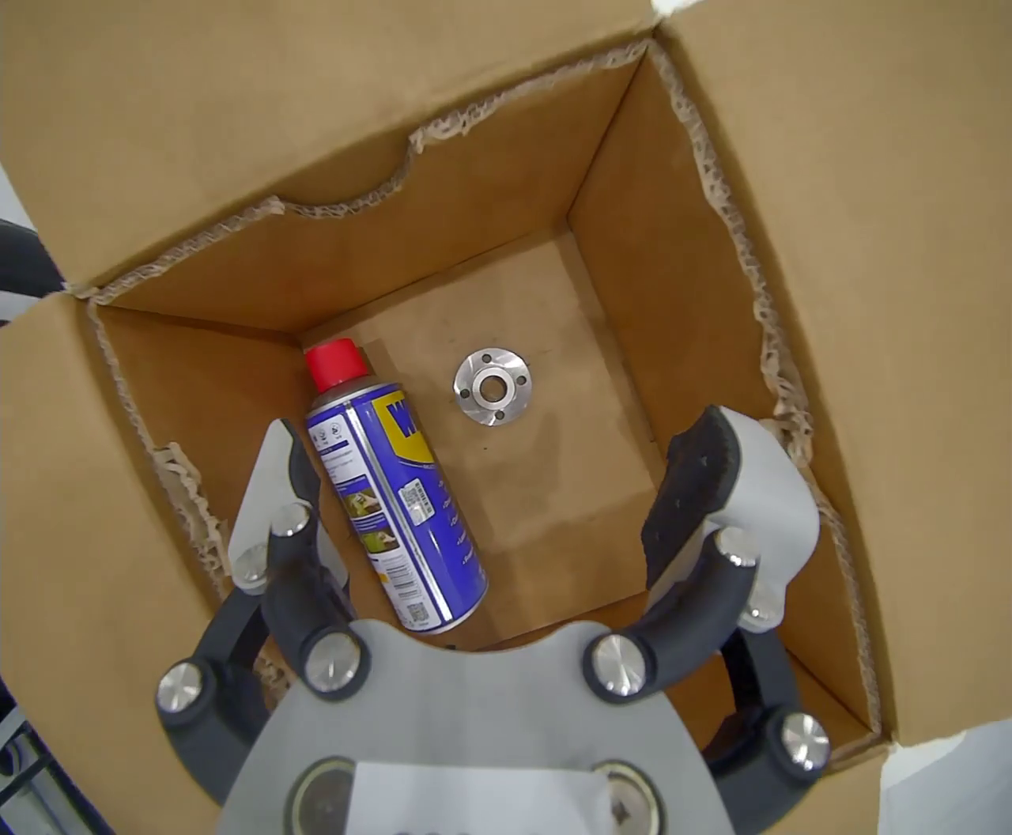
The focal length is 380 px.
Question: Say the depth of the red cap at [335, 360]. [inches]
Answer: Somewhere near 9.2 inches.

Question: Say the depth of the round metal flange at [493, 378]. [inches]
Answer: Somewhere near 10.8 inches.

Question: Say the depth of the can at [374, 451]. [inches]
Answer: Somewhere near 8.7 inches.

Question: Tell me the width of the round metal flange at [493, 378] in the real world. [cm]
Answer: Approximately 5.5 centimeters.

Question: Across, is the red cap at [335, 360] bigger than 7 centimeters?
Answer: no

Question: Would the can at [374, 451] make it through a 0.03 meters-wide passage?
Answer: no

